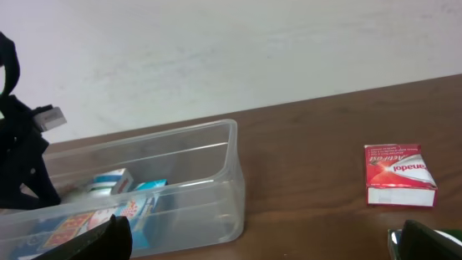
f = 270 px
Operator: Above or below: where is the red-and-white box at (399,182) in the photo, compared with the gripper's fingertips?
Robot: above
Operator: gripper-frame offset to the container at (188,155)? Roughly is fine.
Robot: left by 107 millimetres / down by 101 millimetres / forward by 259 millimetres
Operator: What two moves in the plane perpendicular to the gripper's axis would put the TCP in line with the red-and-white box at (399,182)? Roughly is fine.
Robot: right by 146 millimetres / down by 92 millimetres
